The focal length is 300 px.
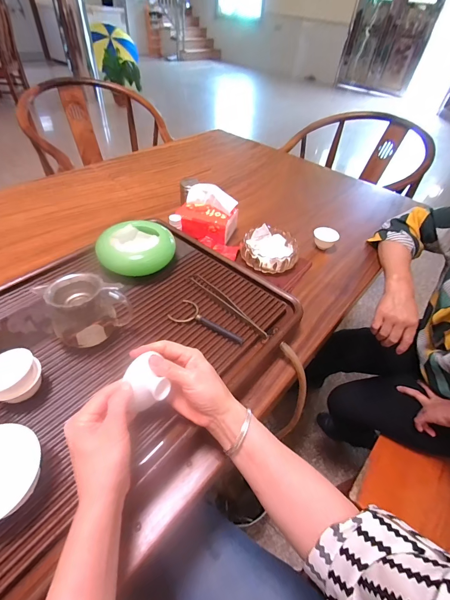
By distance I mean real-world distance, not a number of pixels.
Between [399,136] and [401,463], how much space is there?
137.5 cm

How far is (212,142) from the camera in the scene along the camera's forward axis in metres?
1.156

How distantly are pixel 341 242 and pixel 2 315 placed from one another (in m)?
0.730

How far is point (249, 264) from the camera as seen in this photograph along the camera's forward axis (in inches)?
25.75

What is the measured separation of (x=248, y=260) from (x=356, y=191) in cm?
56.4

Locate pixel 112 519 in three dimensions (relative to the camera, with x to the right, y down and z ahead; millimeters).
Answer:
(-103, 202, 273)

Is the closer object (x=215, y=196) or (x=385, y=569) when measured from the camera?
(x=385, y=569)

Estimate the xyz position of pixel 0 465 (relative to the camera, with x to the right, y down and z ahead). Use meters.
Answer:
(-0.217, 0.160, 0.287)

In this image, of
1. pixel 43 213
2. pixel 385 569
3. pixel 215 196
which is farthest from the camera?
pixel 43 213

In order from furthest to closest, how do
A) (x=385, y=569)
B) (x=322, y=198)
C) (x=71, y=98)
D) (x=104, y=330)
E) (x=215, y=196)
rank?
(x=71, y=98), (x=322, y=198), (x=215, y=196), (x=104, y=330), (x=385, y=569)

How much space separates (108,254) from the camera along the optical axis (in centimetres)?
53.5

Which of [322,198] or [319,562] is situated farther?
[322,198]

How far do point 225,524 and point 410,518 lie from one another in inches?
16.92

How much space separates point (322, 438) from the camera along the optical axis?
110.5 centimetres

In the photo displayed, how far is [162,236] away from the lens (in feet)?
1.877

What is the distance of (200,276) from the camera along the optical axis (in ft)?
1.816

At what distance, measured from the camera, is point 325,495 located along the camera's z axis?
34.3 cm

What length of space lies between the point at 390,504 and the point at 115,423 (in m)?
0.679

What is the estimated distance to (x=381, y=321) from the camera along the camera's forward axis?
0.617m

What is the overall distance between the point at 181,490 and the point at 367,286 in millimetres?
545

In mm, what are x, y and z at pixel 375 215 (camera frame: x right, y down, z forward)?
(436, -244, 861)

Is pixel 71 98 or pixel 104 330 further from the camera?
pixel 71 98

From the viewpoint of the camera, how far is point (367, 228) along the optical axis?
80.5 cm
